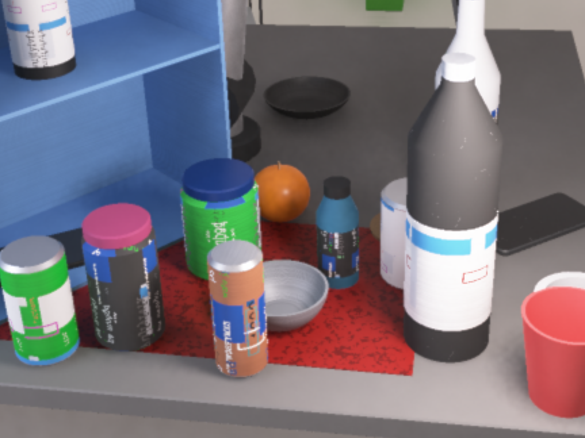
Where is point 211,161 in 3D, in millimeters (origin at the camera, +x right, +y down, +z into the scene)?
(-93, -67, 1141)

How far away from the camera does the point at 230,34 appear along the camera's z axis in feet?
4.292

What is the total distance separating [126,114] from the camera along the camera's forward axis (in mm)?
1317

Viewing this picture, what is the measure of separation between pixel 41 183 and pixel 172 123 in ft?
0.609

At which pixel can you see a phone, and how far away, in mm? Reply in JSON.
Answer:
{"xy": [540, 222], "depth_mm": 1220}

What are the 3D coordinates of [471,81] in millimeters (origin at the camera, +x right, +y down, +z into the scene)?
(161, -124, 887)

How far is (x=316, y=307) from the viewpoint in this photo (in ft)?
3.390

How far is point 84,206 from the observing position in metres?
1.295

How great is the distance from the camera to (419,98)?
157.0 cm

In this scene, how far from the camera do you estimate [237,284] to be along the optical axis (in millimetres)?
936

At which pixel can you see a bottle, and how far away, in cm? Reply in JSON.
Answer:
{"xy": [451, 218], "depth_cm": 92.3}

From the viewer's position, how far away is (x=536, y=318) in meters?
0.955

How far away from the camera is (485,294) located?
982mm
